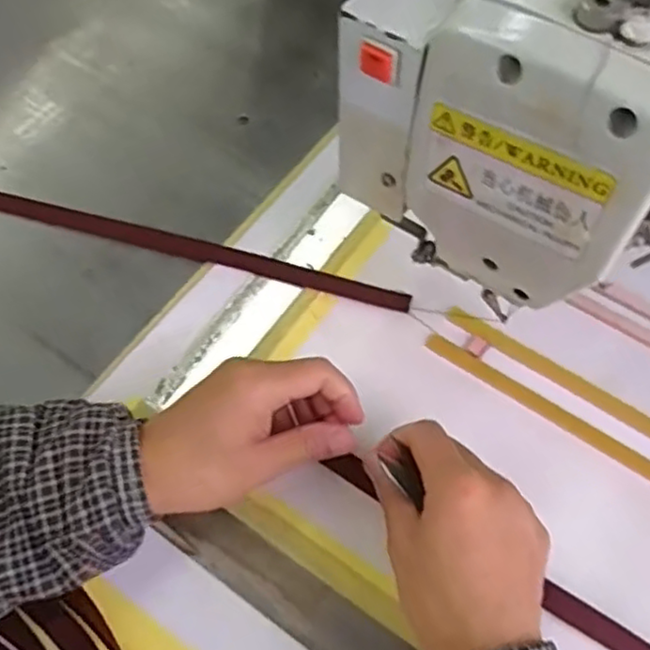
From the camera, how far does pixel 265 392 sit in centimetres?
38.6

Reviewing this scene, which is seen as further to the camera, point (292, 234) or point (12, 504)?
point (292, 234)

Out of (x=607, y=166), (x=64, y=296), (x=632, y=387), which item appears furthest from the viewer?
(x=64, y=296)

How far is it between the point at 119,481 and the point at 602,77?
30.1 centimetres

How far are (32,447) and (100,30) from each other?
1.478 ft

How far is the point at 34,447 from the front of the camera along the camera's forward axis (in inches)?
14.82

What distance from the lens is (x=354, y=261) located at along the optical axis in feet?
1.68

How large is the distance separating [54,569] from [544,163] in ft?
1.04

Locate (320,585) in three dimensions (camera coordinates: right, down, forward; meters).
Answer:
(-0.002, 0.157, 0.412)

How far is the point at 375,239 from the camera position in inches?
20.50

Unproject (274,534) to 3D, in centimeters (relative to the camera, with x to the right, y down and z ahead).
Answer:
(-3.1, 13.1, 42.5)

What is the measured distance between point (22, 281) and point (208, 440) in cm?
24.1

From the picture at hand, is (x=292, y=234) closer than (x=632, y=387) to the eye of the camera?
No

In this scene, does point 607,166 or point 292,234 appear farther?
point 292,234

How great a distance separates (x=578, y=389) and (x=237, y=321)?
24.4 cm

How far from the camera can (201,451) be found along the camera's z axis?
0.38 m

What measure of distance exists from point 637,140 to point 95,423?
0.31 meters

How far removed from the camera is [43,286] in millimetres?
520

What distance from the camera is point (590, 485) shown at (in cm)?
43.2

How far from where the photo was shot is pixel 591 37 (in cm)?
25.4

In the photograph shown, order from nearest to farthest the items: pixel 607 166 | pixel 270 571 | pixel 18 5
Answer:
1. pixel 607 166
2. pixel 270 571
3. pixel 18 5

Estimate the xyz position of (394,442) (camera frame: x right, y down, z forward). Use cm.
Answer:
(4.1, 6.8, 39.3)

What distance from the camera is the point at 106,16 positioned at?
2.131ft
